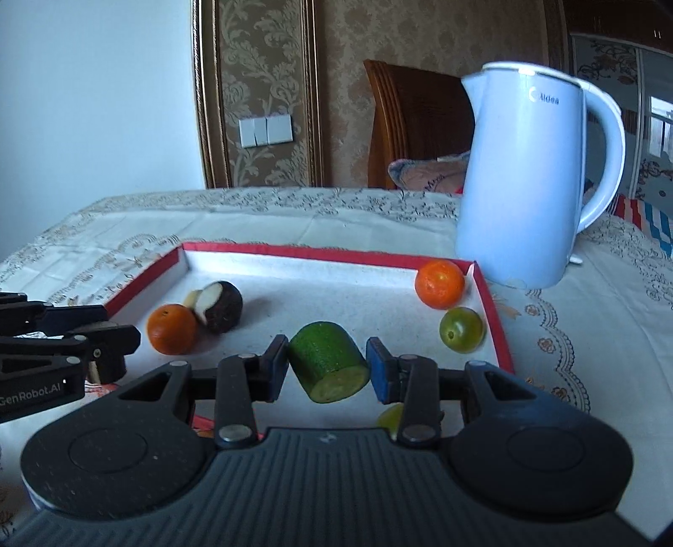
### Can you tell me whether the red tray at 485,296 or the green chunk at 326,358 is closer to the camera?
The green chunk is nearer.

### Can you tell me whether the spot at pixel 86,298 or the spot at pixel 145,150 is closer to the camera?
The spot at pixel 86,298 is nearer.

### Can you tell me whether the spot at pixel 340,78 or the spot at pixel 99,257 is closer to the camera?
The spot at pixel 99,257 is nearer.

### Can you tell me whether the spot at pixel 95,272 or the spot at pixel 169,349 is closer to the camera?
The spot at pixel 169,349 is nearer.

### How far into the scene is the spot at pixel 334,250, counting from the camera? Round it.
30 centimetres or so.

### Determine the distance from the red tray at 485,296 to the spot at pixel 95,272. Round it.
It comes to 47 centimetres.

